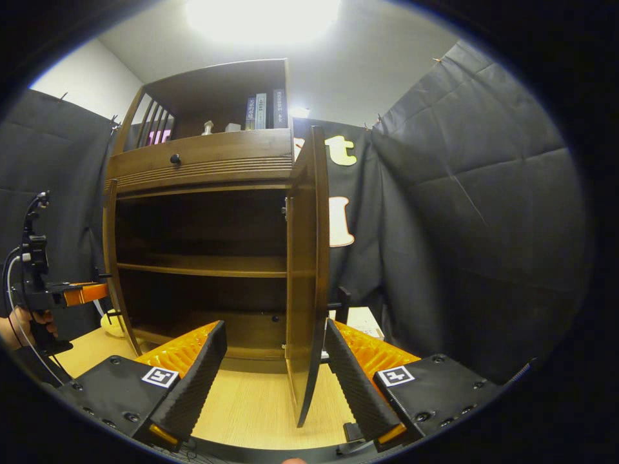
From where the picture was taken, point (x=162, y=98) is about 545 mm away.
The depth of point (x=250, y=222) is 785 mm.
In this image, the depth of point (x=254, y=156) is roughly 436 mm.
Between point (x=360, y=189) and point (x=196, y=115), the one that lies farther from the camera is point (x=360, y=189).
